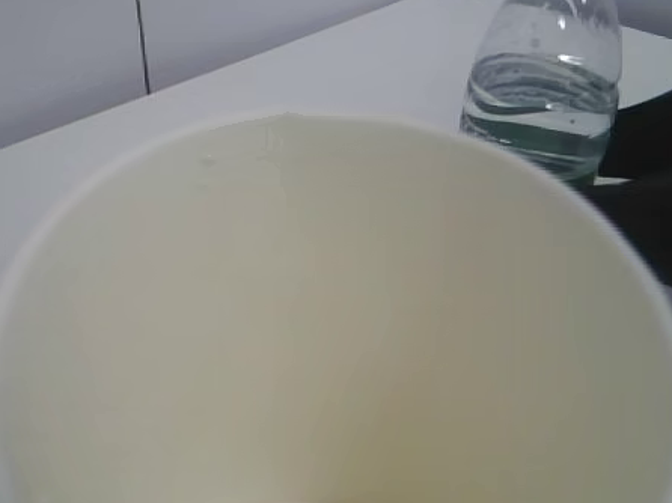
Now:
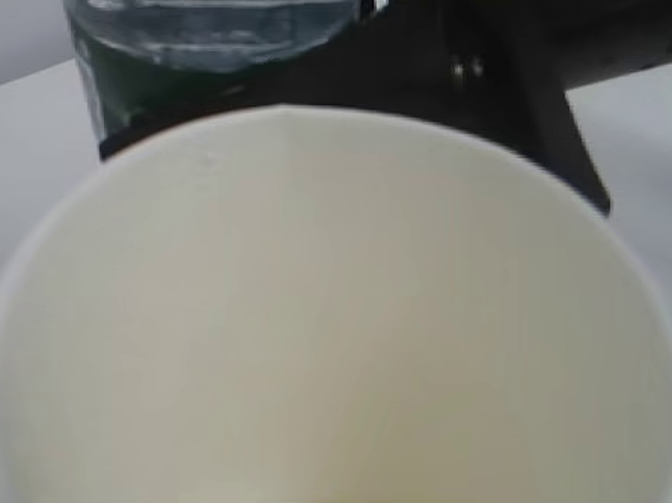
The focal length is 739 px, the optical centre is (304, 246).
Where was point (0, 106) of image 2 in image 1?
[36, 158]
